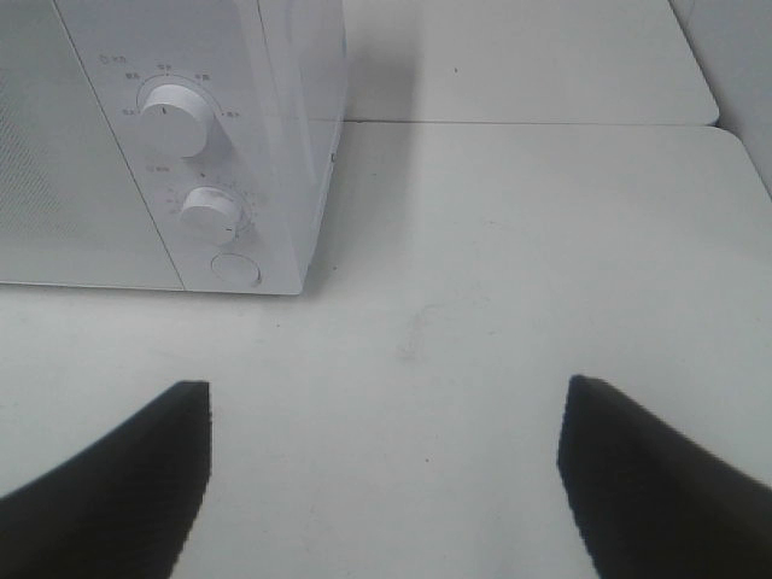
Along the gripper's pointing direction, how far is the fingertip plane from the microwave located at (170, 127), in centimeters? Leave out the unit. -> 23.4
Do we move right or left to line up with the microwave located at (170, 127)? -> left
